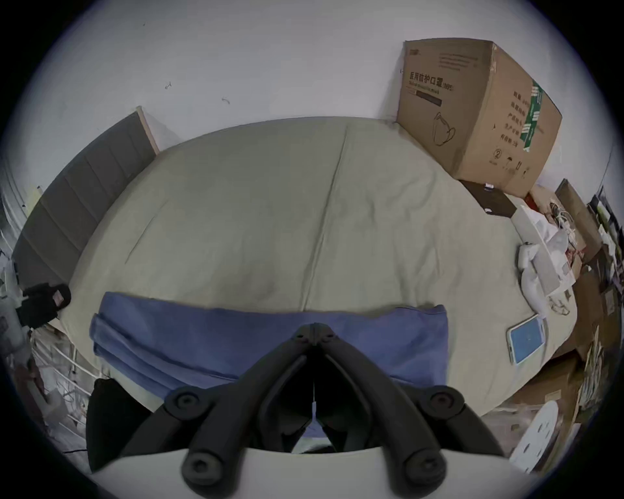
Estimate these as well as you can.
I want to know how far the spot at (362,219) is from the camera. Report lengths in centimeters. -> 34.5
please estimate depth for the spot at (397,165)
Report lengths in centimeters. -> 47.5
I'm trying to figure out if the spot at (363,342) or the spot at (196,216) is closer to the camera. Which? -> spot at (363,342)
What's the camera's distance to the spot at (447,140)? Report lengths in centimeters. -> 44.9
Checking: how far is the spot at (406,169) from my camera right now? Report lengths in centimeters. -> 46.2
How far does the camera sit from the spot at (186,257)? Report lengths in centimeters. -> 31.2
